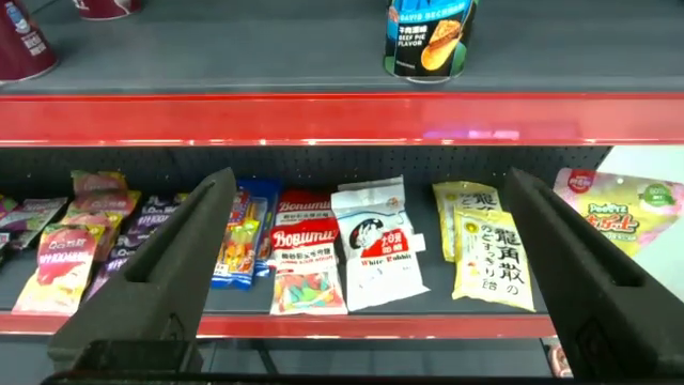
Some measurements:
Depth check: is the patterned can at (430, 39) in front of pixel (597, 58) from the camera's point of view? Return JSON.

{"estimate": true}

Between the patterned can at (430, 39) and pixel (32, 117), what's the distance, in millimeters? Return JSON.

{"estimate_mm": 310}

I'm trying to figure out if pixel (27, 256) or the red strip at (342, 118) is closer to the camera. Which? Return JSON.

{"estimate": "red strip at (342, 118)"}

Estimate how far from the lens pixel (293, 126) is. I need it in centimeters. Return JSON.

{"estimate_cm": 27.2}

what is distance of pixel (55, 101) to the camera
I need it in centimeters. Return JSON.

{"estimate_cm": 27.1}

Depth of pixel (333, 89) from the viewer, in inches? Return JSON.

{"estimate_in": 10.7}

